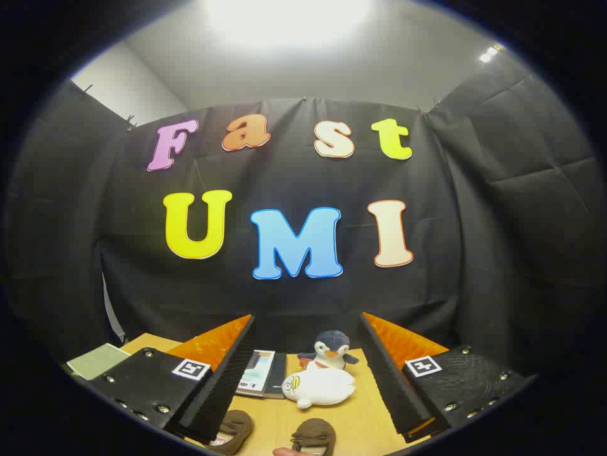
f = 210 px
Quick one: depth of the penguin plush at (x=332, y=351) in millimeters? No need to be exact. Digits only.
457
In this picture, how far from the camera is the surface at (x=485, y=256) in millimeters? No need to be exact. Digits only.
599
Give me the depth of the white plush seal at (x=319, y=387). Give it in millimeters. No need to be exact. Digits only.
354
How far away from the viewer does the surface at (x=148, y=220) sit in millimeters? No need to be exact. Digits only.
809
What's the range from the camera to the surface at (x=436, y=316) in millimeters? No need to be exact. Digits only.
707
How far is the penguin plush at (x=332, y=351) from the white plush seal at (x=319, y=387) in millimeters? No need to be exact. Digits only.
126
